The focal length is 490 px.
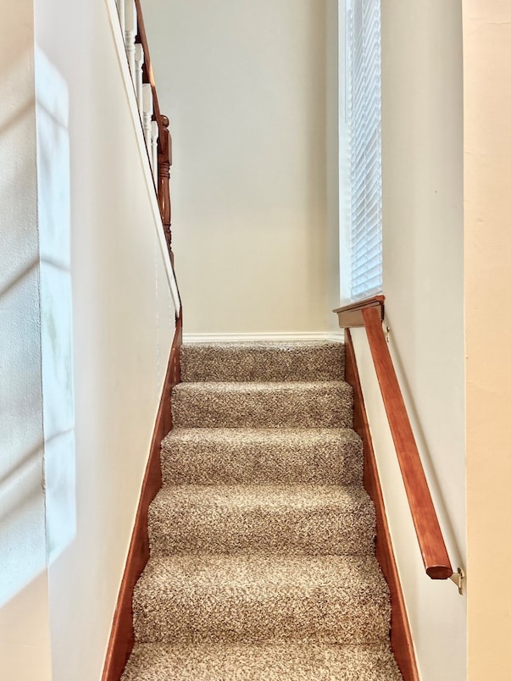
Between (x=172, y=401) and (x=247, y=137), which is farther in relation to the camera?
(x=247, y=137)

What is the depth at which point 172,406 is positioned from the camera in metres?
2.28

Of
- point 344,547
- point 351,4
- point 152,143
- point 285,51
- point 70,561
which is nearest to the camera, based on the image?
point 70,561

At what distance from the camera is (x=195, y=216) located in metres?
3.40

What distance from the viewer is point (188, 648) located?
60.3 inches

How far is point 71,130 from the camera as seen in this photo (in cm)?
118

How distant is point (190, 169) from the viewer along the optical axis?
3.39 metres

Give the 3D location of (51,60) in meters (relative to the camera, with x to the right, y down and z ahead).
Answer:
(-0.45, -0.61, 1.06)

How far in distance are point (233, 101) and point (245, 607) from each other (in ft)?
10.3

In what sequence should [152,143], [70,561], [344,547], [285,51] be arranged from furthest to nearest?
[285,51]
[152,143]
[344,547]
[70,561]

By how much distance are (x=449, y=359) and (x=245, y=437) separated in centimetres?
111

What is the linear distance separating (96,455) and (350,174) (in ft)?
6.93

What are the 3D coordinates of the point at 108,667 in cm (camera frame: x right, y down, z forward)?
(-41, 90, 134)

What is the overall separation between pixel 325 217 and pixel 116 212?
84.1 inches

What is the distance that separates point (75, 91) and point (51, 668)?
4.32ft

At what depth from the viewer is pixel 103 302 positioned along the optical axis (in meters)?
1.39

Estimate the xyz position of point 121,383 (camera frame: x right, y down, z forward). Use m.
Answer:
(-0.43, 0.14, 1.55)

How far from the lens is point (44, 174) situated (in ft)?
3.37

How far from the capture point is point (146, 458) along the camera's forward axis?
1.85 meters

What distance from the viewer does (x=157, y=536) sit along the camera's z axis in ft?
5.82

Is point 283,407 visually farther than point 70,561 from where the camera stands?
Yes

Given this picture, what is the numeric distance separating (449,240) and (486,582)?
0.77 meters

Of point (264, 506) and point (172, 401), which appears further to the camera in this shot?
point (172, 401)
